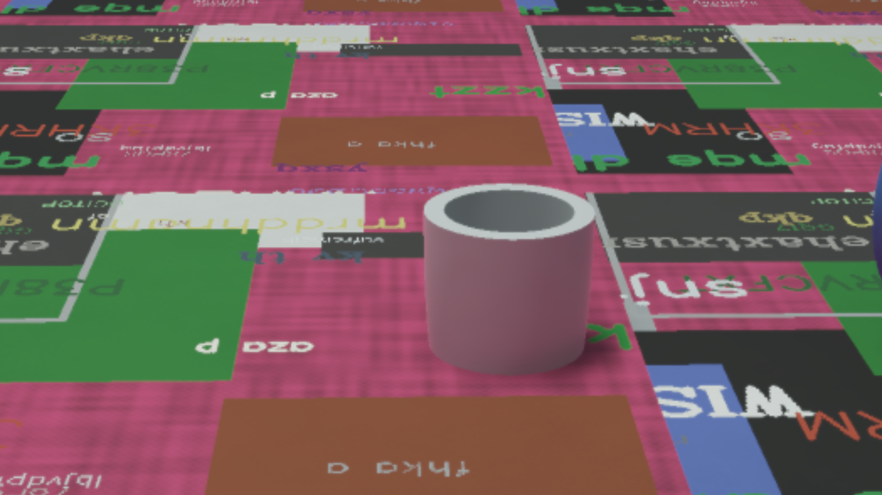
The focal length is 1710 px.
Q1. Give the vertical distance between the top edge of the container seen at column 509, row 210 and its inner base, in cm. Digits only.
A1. 2.2

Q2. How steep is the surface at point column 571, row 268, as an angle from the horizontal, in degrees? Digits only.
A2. 89

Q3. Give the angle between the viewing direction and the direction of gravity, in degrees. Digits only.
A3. 70

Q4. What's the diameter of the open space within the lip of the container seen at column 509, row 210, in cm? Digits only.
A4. 2.6

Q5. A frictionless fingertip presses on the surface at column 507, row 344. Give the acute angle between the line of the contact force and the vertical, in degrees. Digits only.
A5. 86

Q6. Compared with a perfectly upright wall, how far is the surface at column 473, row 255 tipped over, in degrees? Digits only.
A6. 0

